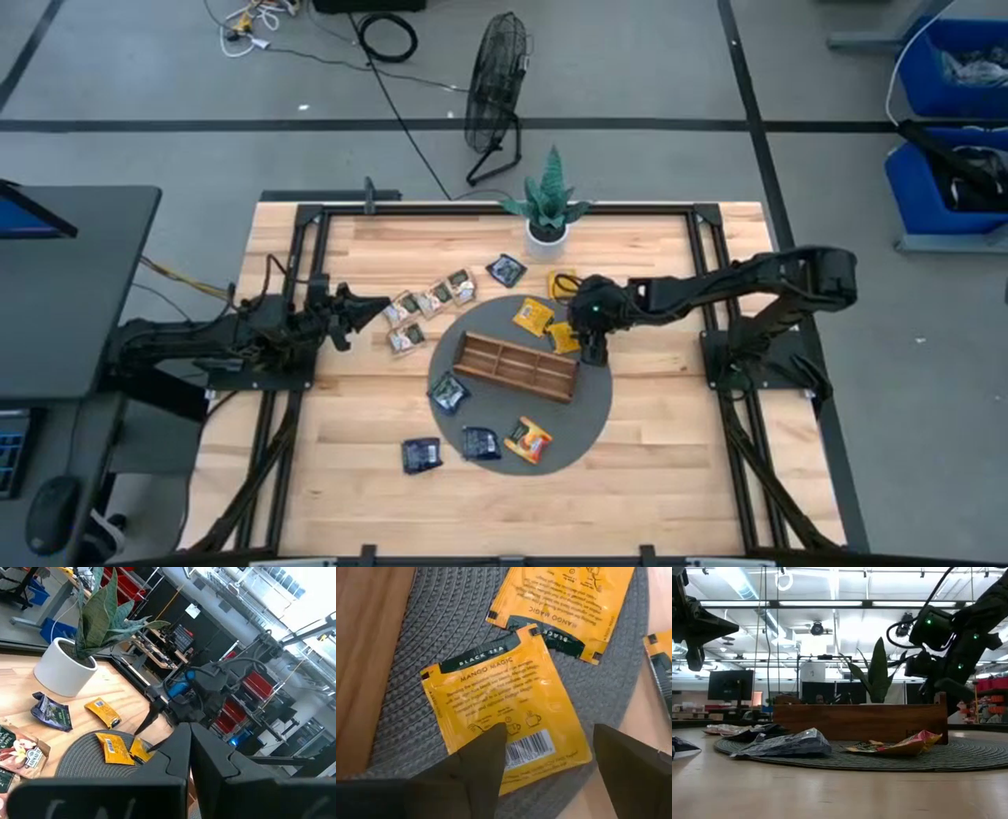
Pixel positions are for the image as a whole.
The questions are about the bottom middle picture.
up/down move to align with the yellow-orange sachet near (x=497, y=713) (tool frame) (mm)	up by 8
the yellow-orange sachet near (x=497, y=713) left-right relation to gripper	left
